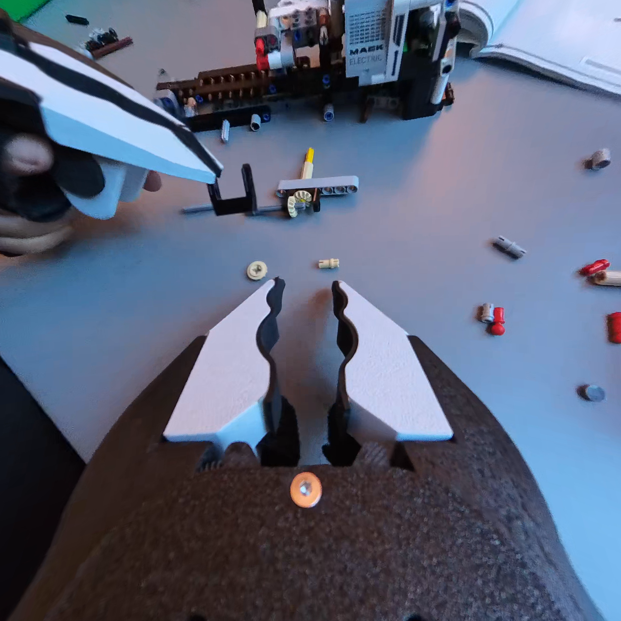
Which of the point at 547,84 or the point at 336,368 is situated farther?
the point at 547,84

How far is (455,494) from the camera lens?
0.05 m

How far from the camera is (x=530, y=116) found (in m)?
0.17

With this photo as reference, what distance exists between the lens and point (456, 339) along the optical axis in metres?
0.14

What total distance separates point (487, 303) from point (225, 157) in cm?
20.6

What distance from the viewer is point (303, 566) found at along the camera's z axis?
41 mm

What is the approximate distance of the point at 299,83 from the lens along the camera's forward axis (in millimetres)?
172

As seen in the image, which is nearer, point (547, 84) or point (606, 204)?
point (606, 204)

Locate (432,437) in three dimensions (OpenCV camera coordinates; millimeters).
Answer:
(29, 30, 62)

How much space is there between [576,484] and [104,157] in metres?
0.27

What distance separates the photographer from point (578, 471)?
0.12 meters

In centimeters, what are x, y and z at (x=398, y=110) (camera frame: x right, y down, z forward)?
(6.4, -14.6, 19.0)

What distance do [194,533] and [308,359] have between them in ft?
0.35

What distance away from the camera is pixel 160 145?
0.398 feet

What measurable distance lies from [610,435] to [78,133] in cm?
26.9

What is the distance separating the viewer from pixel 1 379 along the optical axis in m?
0.17

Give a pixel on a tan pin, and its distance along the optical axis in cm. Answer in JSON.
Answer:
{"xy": [328, 264], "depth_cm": 15.9}
